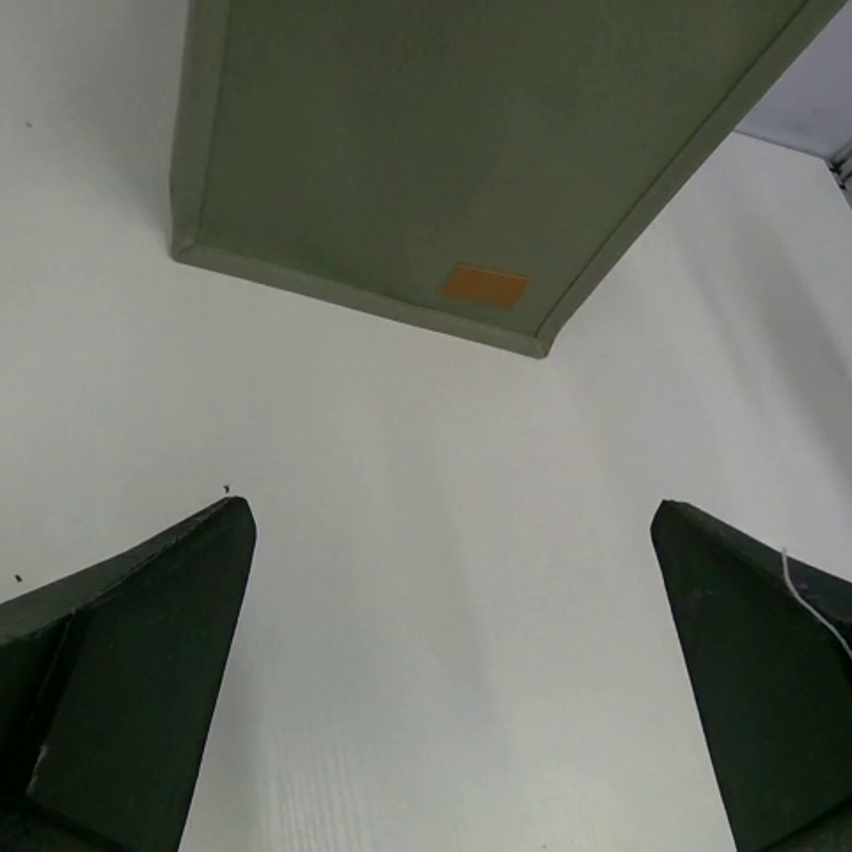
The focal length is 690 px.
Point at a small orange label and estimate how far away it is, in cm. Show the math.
Location: (478, 284)
Edges: (448, 279), (521, 293)
Apparent size = sqrt((521 - 448)**2 + (293 - 279)**2) = 74 px
Real size ~ 4.7 cm
Depth = focal length * real size / apparent size = 690 * 4.7 / 74 = 43.8 cm
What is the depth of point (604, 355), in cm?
51.0
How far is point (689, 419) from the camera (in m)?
0.52
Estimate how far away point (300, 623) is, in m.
0.33
